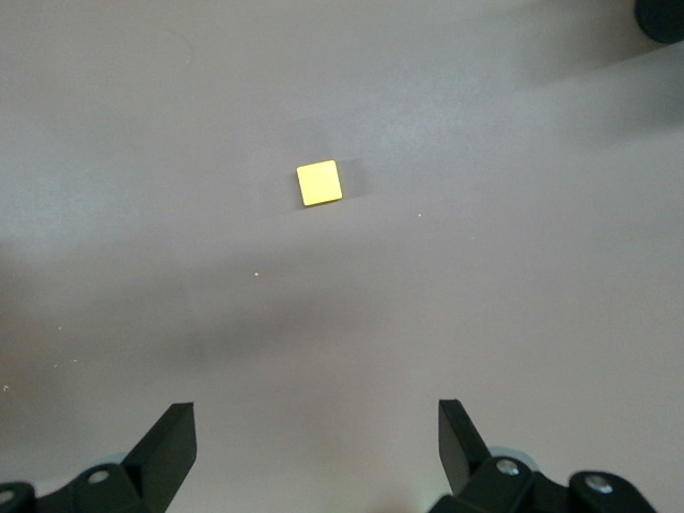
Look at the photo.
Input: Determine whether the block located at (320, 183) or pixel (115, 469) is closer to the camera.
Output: Pixel (115, 469) is nearer the lens.
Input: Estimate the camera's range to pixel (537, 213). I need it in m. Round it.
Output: Roughly 0.57 m from the viewpoint.
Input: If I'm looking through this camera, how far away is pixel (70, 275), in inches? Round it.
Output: Close to 24 in.
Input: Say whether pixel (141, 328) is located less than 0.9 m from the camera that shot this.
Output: Yes
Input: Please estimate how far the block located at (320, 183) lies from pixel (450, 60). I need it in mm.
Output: The distance is about 237 mm.
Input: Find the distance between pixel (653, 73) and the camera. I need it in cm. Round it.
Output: About 54 cm.
